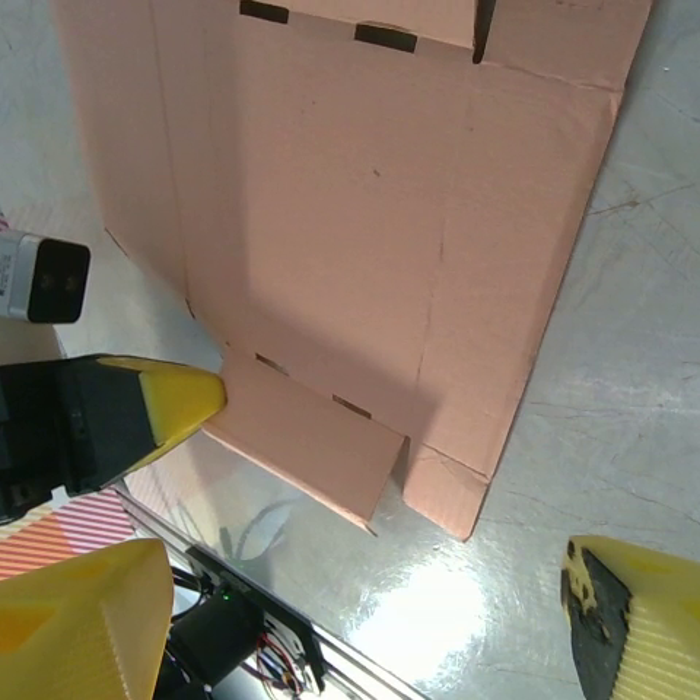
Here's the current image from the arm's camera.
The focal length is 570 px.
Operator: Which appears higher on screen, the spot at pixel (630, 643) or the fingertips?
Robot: the fingertips
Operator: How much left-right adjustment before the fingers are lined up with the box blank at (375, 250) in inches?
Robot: 0.2 inches to the right
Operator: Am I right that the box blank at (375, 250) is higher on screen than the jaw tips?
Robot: yes
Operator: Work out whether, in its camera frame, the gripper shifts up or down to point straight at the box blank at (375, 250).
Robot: up
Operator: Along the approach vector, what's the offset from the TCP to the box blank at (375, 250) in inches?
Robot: 5.4 inches
